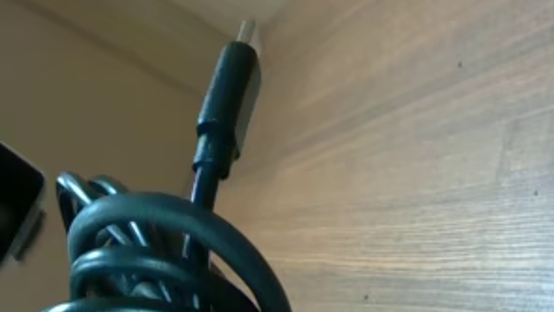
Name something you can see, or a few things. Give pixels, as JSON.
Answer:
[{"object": "plug", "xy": [224, 94]}]

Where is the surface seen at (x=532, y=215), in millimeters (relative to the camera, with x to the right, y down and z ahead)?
(136, 32, 329)

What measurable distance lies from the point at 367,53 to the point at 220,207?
0.282 metres

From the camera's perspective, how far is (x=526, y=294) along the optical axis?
1.018 feet

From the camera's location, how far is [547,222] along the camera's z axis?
318 millimetres

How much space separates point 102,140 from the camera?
885mm

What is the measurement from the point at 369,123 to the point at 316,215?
3.59 inches

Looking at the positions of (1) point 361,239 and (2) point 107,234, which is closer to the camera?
(2) point 107,234

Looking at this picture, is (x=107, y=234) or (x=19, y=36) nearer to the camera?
(x=107, y=234)

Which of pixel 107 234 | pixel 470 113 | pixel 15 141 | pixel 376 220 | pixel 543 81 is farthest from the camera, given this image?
pixel 15 141

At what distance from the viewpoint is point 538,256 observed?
12.34 inches

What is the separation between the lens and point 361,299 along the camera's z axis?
0.425 m

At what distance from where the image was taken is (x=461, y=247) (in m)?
0.363

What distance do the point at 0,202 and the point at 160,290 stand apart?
12.8cm

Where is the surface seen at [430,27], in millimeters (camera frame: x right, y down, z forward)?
(124, -103, 501)

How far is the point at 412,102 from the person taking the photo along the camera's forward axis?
1.570ft

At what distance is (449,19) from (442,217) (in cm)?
17.3

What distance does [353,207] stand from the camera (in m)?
0.487
